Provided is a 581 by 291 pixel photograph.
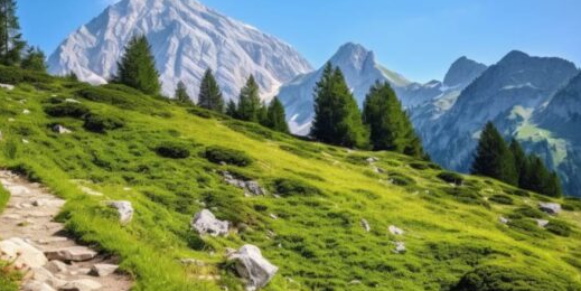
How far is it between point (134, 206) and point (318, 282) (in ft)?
24.0

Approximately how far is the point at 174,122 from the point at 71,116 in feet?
35.6

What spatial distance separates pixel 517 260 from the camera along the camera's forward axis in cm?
2113

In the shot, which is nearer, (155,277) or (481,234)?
(155,277)

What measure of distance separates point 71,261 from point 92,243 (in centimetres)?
92

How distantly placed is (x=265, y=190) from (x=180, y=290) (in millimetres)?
18525

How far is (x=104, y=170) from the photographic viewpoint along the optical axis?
72.6 feet

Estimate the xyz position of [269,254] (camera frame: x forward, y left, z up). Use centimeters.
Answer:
(1678, 89, -441)

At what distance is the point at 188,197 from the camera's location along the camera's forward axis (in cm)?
2011

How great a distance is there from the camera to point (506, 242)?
86.8 feet

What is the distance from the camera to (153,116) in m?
42.5

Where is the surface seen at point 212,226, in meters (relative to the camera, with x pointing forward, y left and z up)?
(16.77, 3.23, -3.32)

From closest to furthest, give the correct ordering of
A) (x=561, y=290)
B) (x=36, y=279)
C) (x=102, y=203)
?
(x=36, y=279), (x=102, y=203), (x=561, y=290)

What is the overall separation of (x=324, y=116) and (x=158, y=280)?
7362 centimetres

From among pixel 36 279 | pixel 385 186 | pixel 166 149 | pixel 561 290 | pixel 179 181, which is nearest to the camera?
pixel 36 279

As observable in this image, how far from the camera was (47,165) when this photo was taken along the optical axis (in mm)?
19666

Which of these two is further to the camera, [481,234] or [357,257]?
[481,234]

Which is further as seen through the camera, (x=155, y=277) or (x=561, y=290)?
(x=561, y=290)

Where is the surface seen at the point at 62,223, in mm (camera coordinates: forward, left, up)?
(10772, 6160, -2097)

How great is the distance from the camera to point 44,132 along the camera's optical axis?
2616 centimetres

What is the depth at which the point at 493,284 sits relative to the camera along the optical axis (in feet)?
56.8

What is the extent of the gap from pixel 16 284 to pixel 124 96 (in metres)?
45.8

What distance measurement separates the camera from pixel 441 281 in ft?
59.2
